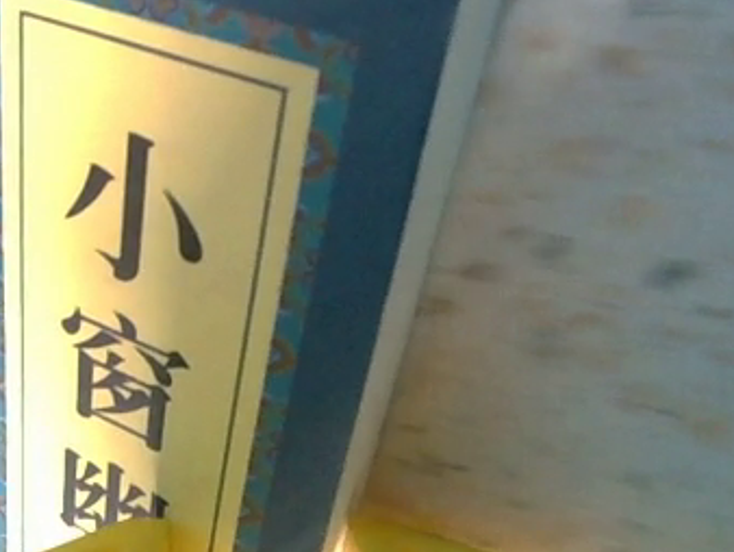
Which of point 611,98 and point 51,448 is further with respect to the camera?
point 51,448

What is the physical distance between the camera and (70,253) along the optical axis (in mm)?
78

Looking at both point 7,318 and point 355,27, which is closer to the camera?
point 355,27

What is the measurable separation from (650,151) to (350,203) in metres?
0.023

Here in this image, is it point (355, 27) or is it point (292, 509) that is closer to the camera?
point (355, 27)

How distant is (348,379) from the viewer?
7.4 centimetres

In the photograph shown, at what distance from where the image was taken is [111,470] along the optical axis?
0.291 ft

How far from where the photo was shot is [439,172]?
70mm

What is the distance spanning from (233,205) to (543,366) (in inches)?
1.23

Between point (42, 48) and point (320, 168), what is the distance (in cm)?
2.7

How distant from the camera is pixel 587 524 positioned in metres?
0.084

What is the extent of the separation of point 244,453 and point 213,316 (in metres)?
0.015

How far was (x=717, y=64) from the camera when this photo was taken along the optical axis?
64mm

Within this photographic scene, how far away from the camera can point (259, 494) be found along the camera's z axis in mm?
83

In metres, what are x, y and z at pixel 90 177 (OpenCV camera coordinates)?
(-0.025, -0.009, 0.073)

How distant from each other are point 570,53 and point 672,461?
37 mm

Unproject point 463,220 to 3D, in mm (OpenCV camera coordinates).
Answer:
(8, -5, 75)

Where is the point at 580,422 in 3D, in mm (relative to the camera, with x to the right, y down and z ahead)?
(19, 13, 80)

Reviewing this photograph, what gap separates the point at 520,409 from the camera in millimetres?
82

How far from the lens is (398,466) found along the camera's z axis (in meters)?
0.089

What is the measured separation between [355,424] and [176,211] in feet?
0.080
